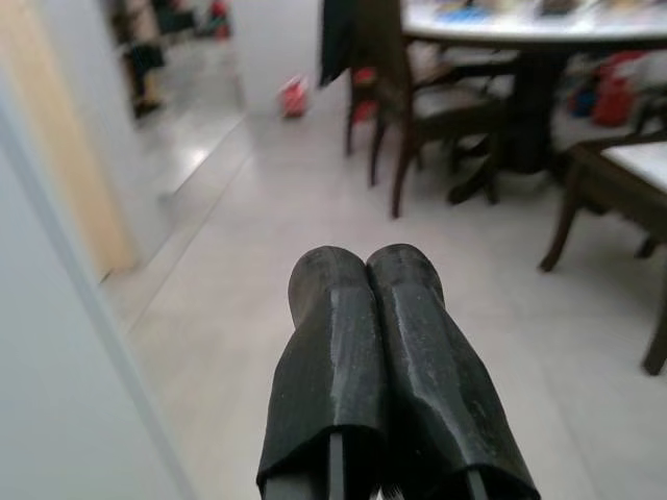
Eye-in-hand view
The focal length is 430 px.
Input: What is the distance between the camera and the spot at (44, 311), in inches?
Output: 14.9
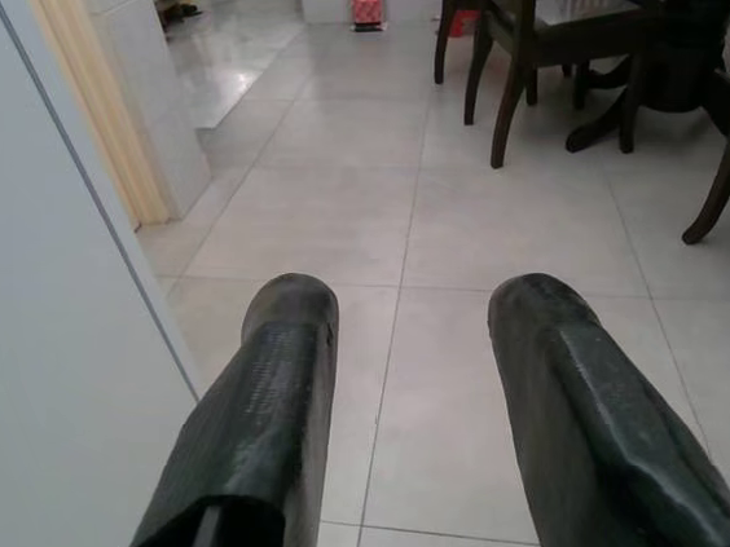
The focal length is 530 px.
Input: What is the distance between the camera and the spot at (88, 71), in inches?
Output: 47.1
